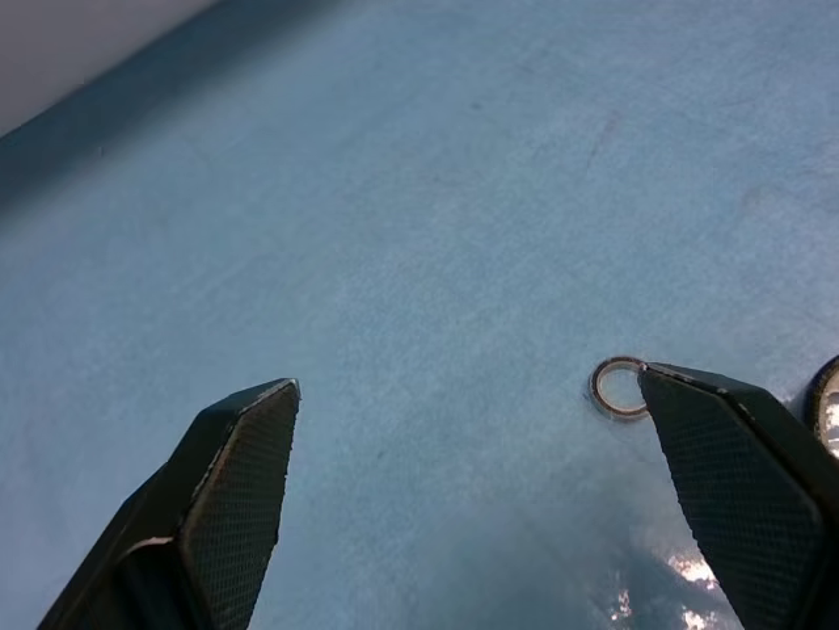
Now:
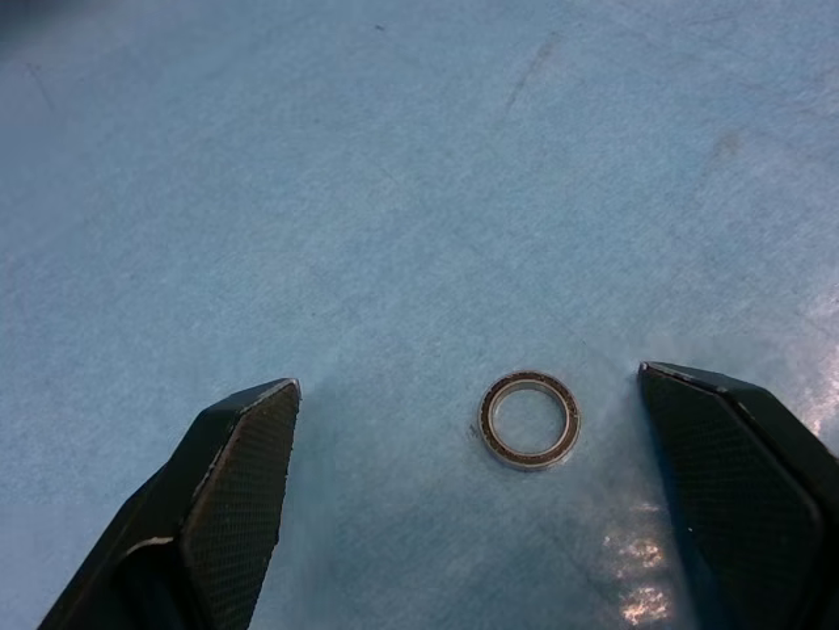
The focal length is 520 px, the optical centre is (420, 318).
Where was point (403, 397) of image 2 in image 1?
[531, 377]
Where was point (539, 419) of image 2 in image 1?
[630, 389]
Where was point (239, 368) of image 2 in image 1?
[405, 360]
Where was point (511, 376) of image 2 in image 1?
[609, 360]
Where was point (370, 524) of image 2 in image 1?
[518, 461]
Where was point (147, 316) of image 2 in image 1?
[326, 326]
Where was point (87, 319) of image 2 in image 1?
[278, 329]
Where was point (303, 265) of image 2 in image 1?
[443, 287]
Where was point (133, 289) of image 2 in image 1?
[311, 306]
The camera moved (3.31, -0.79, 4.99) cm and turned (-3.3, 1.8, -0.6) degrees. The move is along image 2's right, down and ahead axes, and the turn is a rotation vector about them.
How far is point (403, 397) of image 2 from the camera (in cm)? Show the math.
In image 1: (531, 377)
Lens distortion: small
Without the rotation = (531, 377) rotated by (3.3, -1.8, 0.6) degrees = (513, 348)
Parallax in x = 513 - 403 = 110 px
Pixels from centre = 513 - 420 = 93 px
Depth = (focal length * move right - pixels from centre * move ahead) / parallax = (520 * 3.31 - 93 * 4.99) / 110 = (1721.2 - 464.07) / 110 = 1257.13 / 110 = 11.4 cm
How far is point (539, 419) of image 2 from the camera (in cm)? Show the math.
In image 1: (630, 389)
Lens distortion: small
Without the rotation = (630, 389) rotated by (3.3, -1.8, 0.6) degrees = (609, 360)
Parallax in x = 609 - 539 = 70 px
Pixels from centre = 609 - 420 = 189 px
Depth = (focal length * move right - pixels from centre * move ahead) / parallax = (520 * 3.31 - 189 * 4.99) / 70 = (1721.2 - 943.11) / 70 = 778.09 / 70 = 11.1 cm
